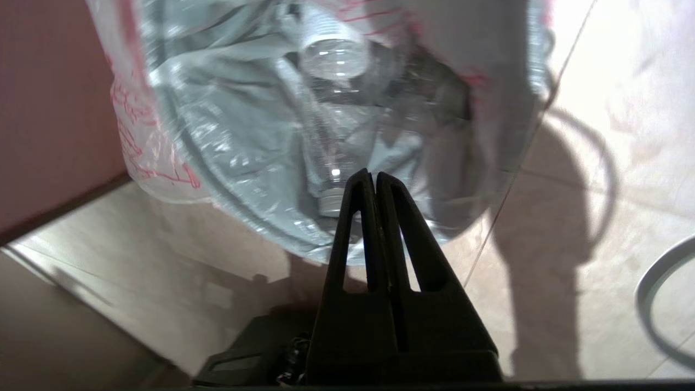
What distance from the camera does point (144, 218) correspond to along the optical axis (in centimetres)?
77.8

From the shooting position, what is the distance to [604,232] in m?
0.463

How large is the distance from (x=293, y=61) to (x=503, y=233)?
0.401m

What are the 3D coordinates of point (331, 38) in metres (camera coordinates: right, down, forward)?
(-0.011, -0.112, 0.251)

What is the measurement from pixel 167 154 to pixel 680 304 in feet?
2.499

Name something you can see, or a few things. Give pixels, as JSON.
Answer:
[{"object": "clear bottle", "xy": [339, 108]}]

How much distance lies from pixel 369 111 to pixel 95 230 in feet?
2.933

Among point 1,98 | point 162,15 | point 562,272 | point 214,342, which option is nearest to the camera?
point 162,15

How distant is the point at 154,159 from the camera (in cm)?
53.8

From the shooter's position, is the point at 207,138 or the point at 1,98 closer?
the point at 207,138

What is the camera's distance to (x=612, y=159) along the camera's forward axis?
41.9 centimetres

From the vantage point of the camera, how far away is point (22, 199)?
477 millimetres

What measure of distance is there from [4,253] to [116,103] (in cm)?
95.2

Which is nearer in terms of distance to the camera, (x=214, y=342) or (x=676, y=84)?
(x=676, y=84)

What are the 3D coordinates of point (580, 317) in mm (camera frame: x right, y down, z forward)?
(359, 188, 534)

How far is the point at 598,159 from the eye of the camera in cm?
42.4

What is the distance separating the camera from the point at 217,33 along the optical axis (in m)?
0.241

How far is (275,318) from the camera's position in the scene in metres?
0.702
